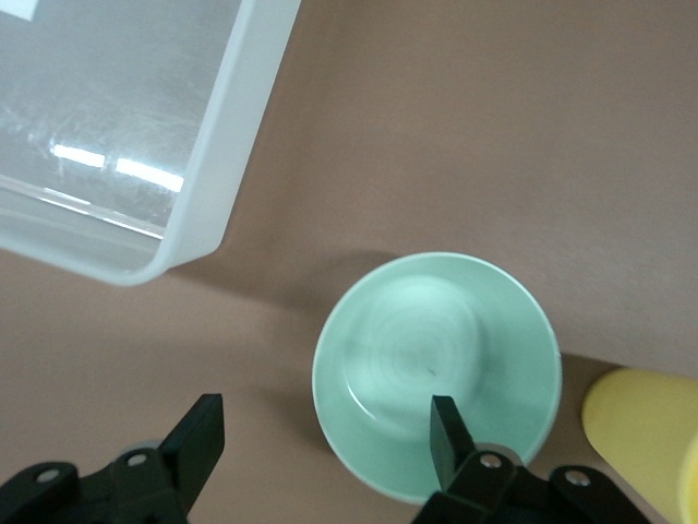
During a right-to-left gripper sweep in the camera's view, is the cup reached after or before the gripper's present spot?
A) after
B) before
B) before
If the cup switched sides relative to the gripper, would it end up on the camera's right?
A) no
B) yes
A) no
